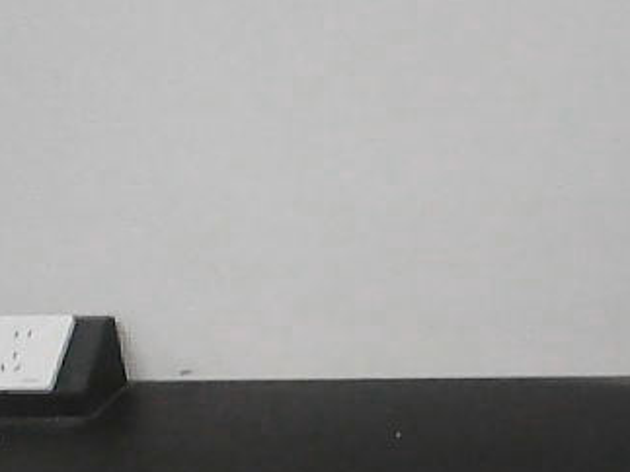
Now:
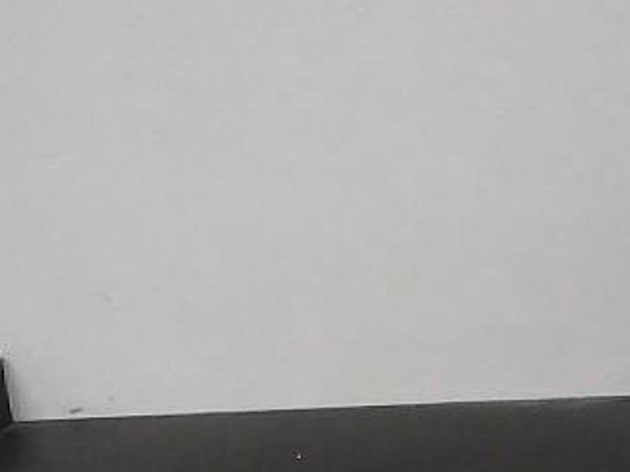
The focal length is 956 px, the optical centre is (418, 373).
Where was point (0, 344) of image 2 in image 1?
[115, 309]
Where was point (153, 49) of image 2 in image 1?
[260, 21]
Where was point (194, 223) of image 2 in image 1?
[298, 195]
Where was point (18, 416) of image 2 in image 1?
[133, 377]
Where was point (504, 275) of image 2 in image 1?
[608, 251]
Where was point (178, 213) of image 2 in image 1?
[283, 185]
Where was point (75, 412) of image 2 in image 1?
[185, 374]
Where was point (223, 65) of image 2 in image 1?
[330, 36]
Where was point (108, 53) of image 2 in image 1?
[216, 25]
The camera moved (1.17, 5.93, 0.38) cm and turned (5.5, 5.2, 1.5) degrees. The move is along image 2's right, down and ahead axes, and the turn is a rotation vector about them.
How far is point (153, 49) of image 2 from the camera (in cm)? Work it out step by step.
Same point in image 1: (260, 21)
Lens distortion: small
Corrected for the turn = (260, 21) rotated by (-5.5, -5.2, -1.5) degrees = (167, 122)
Shift in y = 122 - 49 = 73 px
Pixels from centre = 122 - 373 = -251 px
Depth = (focal length * move down - pixels from centre * move ahead) / shift = (956 * 5.93 - (-251) * 0.38) / 73 = (5669.08 - (-95.38)) / 73 = 5764.46 / 73 = 79.0 cm
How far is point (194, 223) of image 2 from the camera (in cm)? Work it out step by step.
Same point in image 1: (298, 195)
Lens distortion: small
Corrected for the turn = (298, 195) rotated by (-5.5, -5.2, -1.5) degrees = (207, 291)
Shift in y = 291 - 223 = 68 px
Pixels from centre = 291 - 373 = -82 px
Depth = (focal length * move down - pixels from centre * move ahead) / shift = (956 * 5.93 - (-82) * 0.38) / 68 = (5669.08 - (-31.16)) / 68 = 5700.24 / 68 = 83.8 cm
